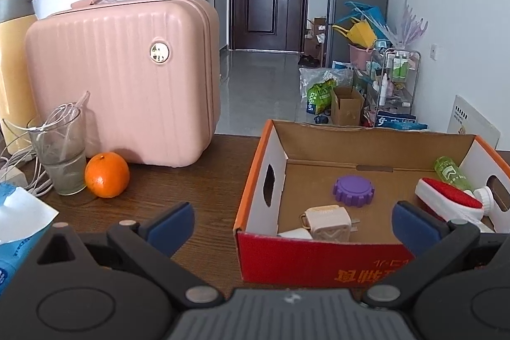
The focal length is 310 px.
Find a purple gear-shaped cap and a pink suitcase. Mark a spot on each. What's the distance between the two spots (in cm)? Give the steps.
Purple gear-shaped cap: pixel (354, 191), depth ≈ 38.1 cm
Pink suitcase: pixel (146, 57), depth ≈ 34.6 cm
Offset in the image plane ≈ 30.6 cm
Depth offset = 38.1 - 34.6 = 3.5 cm
Straight-line distance = √(offset in the image plane² + depth offset²) = √(30.6² + 3.5²) = 30.8 cm
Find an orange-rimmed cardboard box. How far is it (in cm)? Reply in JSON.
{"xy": [299, 162], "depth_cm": 46.3}
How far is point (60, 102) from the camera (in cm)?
36.5
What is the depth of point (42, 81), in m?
0.349
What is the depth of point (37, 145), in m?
0.306
